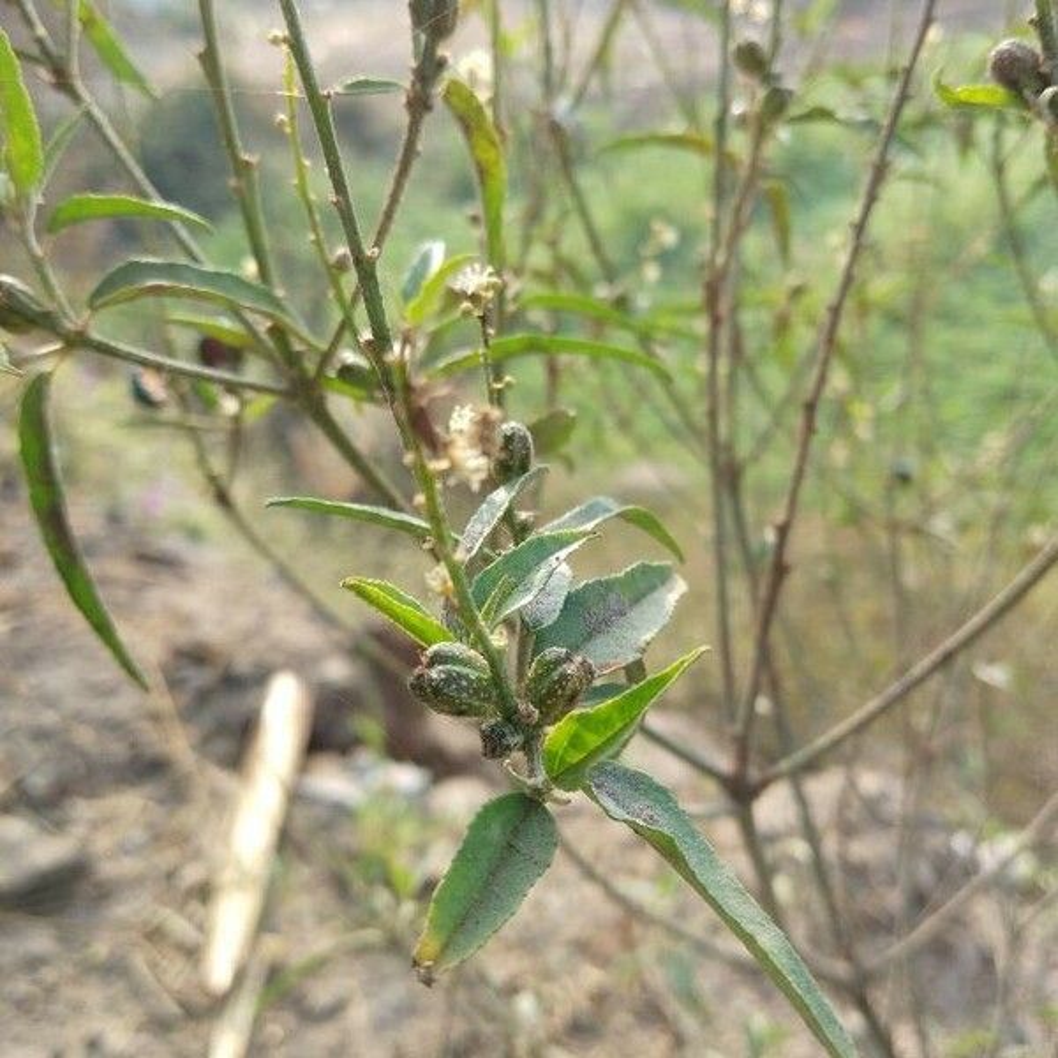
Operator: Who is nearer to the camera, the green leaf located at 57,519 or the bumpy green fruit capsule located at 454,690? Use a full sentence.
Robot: In the comparison between the green leaf located at 57,519 and the bumpy green fruit capsule located at 454,690, the closer to the camera is the bumpy green fruit capsule.
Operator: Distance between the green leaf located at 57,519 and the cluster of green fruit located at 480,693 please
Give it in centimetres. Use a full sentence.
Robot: Taking depth into account, the green leaf located at 57,519 and the cluster of green fruit located at 480,693 are 7.3 centimetres apart.
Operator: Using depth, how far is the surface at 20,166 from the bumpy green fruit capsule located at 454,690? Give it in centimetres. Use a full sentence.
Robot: The distance from the surface at 20,166 to the bumpy green fruit capsule located at 454,690 is 7.8 centimetres.
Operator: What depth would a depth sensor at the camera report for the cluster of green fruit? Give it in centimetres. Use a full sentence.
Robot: The depth of the cluster of green fruit is 15.7 centimetres.
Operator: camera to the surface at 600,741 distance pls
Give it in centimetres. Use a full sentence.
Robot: In camera coordinates, the surface at 600,741 has a depth of 15.6 centimetres.
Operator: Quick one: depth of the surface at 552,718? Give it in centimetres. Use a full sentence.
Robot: The range from the camera to the surface at 552,718 is 16.1 centimetres.
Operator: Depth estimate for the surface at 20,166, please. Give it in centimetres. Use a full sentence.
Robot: From the lens, the surface at 20,166 is about 19.5 centimetres away.
